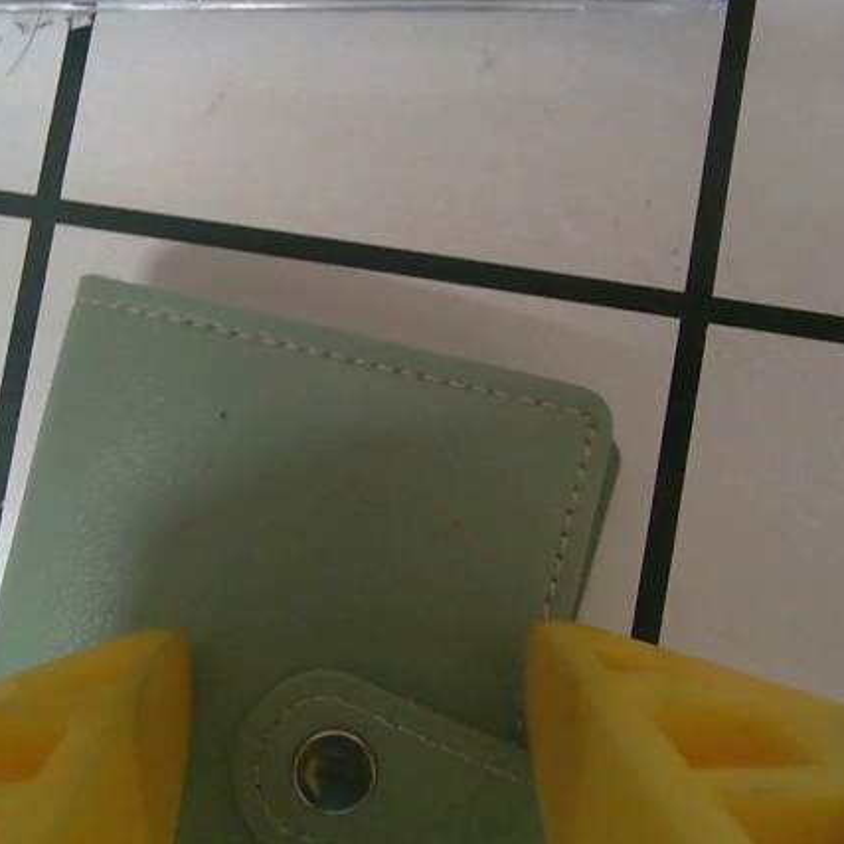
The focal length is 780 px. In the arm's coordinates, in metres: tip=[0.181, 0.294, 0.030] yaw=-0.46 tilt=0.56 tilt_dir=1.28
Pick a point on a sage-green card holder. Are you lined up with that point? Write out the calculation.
Sage-green card holder: at (301, 495)
Spot straight below the gripper: (354, 669)
Offset right in the image: about -0.006 m
Offset up in the image: about 0.021 m
Image right, in the arm's axes = (cos(yaw), sin(yaw)) = (cos(-0.46), sin(-0.46)) = (0.896, -0.444)
Image up, in the arm's axes = (-sin(yaw), cos(yaw)) = (0.444, 0.896)
Move = offset right * image right + offset up * image up = -0.006 * (0.896, -0.444) + 0.021 * (0.444, 0.896) = (0.004, 0.021) m
Target = tip + move = (0.181, 0.294) + (0.004, 0.021) = (0.185, 0.315) m
Distance to move = sqrt(0.004^2 + 0.021^2) = 0.021 m
Lined up (within 0.02 m)? 0.021 >= 0.02, so no
